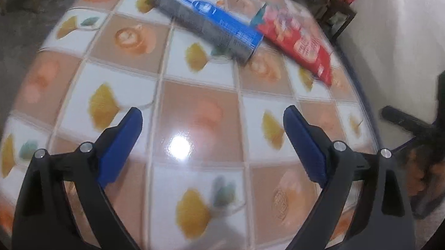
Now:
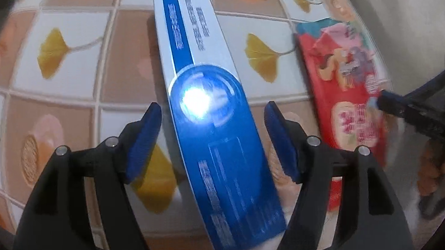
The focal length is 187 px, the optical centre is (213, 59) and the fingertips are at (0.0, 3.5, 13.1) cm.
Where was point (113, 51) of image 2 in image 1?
[162, 117]
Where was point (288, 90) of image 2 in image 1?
[290, 156]
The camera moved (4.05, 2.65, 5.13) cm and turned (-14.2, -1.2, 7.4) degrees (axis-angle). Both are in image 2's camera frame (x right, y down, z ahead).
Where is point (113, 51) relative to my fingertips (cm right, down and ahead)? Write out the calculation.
Same point in image 1: (162, 117)
Lens distortion: too large to triangulate
Depth ≈ 14.0 cm
Right of the camera ≈ -8.3 cm
Down from the camera ≈ -0.7 cm
Offset = (right, down, depth) - fingertips = (-8.3, -0.7, 14.0) - (0.0, 3.5, 13.1) = (-8.3, -4.2, 0.9) cm
If I closed now, would that point be between the fingertips? no
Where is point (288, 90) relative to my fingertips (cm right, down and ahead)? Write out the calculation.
Same point in image 1: (290, 156)
Lens distortion: too large to triangulate
Depth ≈ 16.1 cm
Right of the camera ≈ 7.0 cm
Down from the camera ≈ 2.8 cm
Offset = (right, down, depth) - fingertips = (7.0, 2.8, 16.1) - (0.0, 3.5, 13.1) = (7.0, -0.7, 3.0) cm
If I closed now, would that point be between the fingertips? no
